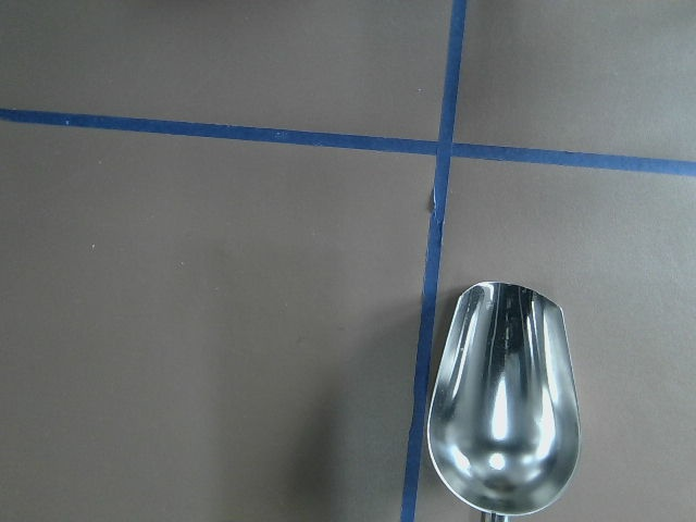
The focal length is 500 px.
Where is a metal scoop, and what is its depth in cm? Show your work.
Position in the image: (505, 409)
Edges: (433, 392), (579, 413)
Size in pixels = √((579 − 433)² + (413 − 392)²) = 148 px
Actual size ≈ 9.7 cm
Depth = focal length × actual size ÷ size in pixels = 500 × 9.7 ÷ 148 = 32.8 cm
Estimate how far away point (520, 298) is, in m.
0.348
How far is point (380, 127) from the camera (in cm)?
36.7
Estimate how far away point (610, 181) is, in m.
0.355
